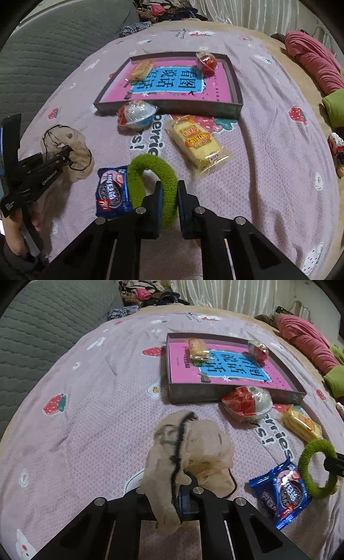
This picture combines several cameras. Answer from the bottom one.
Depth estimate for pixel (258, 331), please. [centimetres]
around 48.9 cm
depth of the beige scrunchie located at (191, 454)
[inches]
around 3.1 in
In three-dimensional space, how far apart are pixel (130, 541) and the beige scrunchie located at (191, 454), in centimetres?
around 5.8 cm
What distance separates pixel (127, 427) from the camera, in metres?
around 0.171 m
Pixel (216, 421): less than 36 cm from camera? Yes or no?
yes
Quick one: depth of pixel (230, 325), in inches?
around 18.8 in
